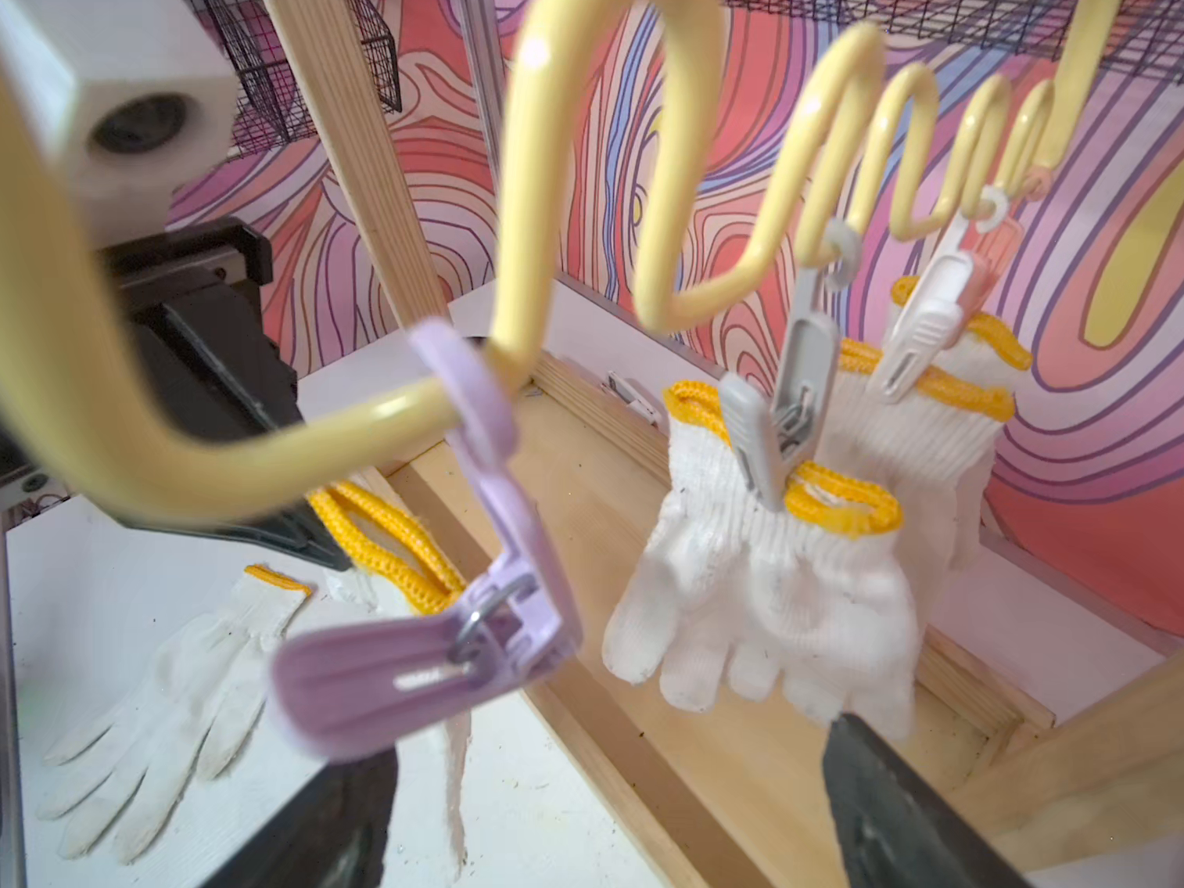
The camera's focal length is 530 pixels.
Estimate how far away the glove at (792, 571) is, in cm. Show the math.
True size ≈ 10.7 cm
Edges: (651, 536), (910, 601)
Size in the image = √((910 - 651)² + (601 - 536)²) = 267 px
Distance = focal length × true size / size in the image = 530 × 10.7 / 267 = 21.2 cm
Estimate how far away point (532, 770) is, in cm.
38.4
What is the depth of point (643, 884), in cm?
33.8
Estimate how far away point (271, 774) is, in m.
0.394
